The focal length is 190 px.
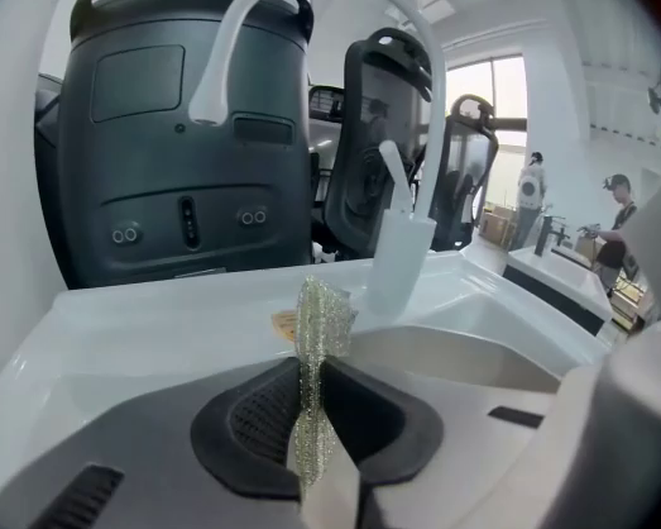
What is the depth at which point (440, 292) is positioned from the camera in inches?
10.78

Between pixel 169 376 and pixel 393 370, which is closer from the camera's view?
pixel 169 376

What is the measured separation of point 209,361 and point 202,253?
0.232 metres

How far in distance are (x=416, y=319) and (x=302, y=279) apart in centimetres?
15.0

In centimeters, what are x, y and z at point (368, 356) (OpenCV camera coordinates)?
(4.0, 9.3, 18.2)

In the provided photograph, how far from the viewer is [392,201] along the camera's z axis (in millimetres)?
625

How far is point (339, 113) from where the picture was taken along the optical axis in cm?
91.5

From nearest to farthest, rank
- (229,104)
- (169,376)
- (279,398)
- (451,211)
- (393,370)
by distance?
(279,398), (169,376), (393,370), (229,104), (451,211)

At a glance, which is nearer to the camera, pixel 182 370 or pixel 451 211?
pixel 182 370

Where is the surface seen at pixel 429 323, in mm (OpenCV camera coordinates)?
(127, 74, 226)

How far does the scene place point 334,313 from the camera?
0.380 feet

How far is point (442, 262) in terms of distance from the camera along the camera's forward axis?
344 millimetres

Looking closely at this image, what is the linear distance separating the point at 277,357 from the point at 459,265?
37.4 cm

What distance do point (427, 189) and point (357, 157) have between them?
1.442 feet

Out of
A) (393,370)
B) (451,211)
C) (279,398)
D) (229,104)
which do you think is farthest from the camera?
(451,211)

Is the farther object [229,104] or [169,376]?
[229,104]

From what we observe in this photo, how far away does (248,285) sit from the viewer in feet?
0.698

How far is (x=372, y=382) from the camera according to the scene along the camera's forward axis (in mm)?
73

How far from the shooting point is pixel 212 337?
0.506 feet

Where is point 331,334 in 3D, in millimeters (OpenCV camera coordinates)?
(1, 42, 111)

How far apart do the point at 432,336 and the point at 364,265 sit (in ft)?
0.421

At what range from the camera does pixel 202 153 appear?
240 millimetres

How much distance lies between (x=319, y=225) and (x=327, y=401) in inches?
22.56
